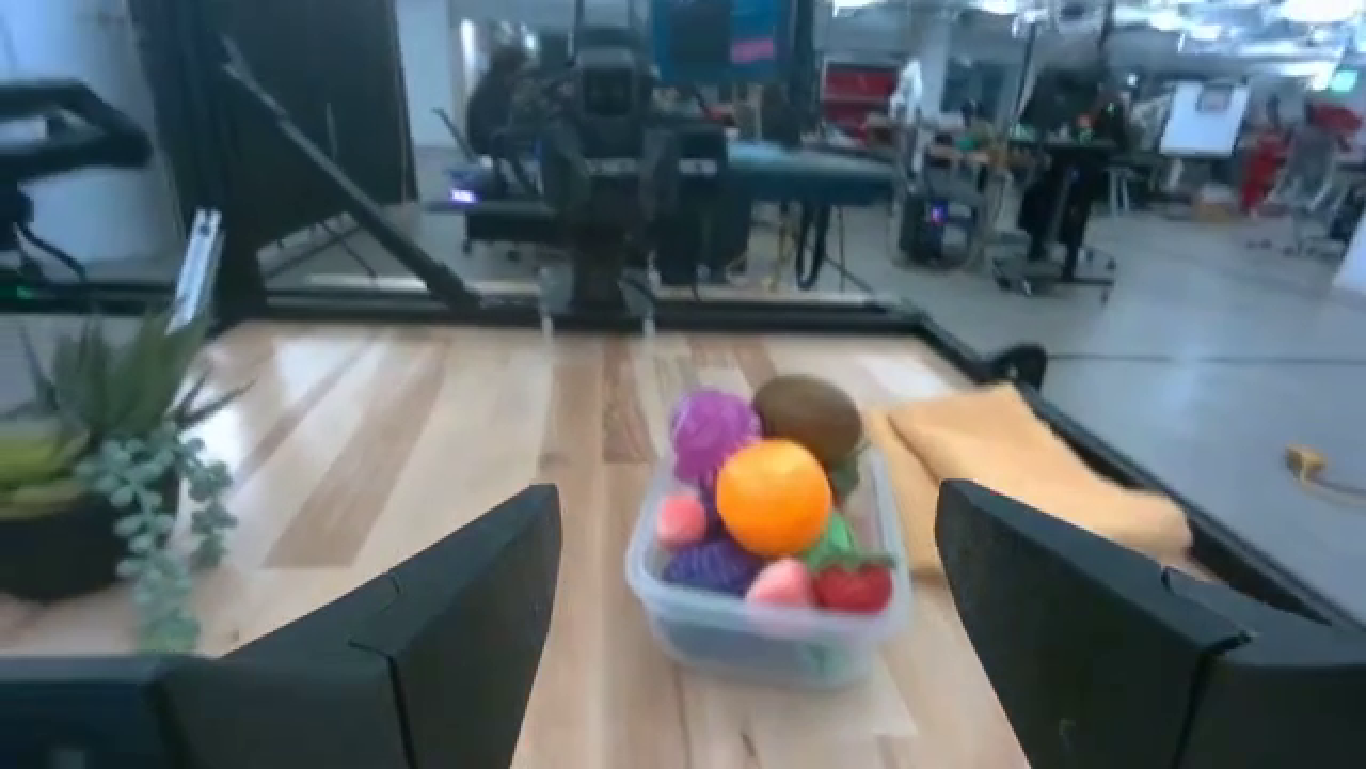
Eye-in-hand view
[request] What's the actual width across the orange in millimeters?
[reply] 51 millimeters
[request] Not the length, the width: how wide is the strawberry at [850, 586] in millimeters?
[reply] 22 millimeters
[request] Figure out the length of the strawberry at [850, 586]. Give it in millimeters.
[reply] 31 millimeters
